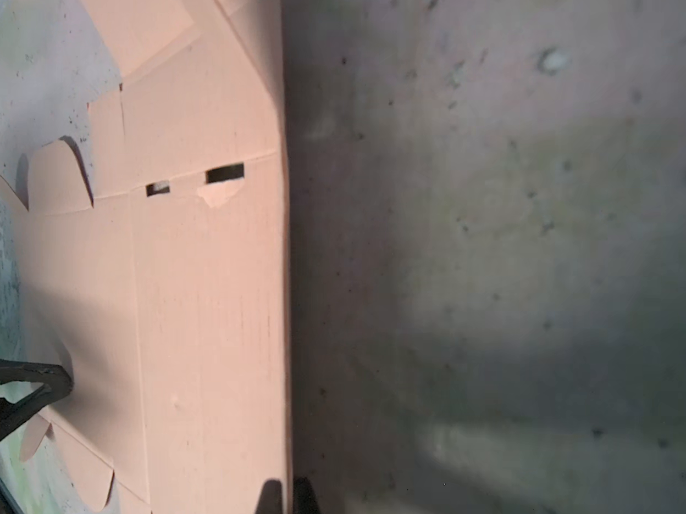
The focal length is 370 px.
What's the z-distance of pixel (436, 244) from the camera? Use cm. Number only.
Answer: 9.4
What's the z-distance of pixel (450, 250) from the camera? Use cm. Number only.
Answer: 9.2
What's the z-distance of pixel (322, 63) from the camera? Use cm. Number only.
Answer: 10.6
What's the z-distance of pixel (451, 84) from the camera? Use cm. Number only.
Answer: 9.1
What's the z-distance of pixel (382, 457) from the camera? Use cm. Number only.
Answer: 10.4
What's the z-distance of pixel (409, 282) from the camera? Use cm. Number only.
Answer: 9.8
